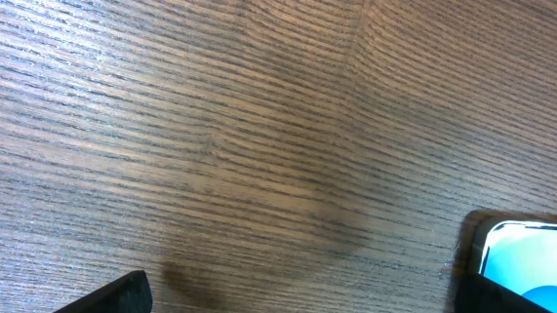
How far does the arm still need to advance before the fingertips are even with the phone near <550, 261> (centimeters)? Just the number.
3.0

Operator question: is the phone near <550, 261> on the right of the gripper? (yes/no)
Yes

